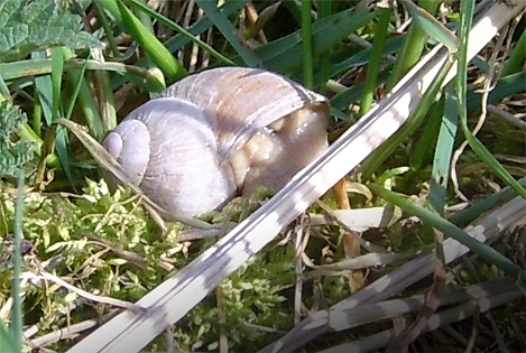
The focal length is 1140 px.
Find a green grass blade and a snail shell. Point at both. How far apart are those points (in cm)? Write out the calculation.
Green grass blade: at (449, 230), depth ≈ 19.6 cm
Snail shell: at (220, 137), depth ≈ 22.3 cm
Gap in the image plane ≈ 4.4 cm
Depth gap = 22.3 - 19.6 = 2.7 cm
Straight-line distance = √(gap in the image plane² + depth gap²) = √(4.4² + 2.7²) = 5.2 cm
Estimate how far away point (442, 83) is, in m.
0.213
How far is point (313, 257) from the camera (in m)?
0.215
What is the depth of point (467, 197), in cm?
22.2
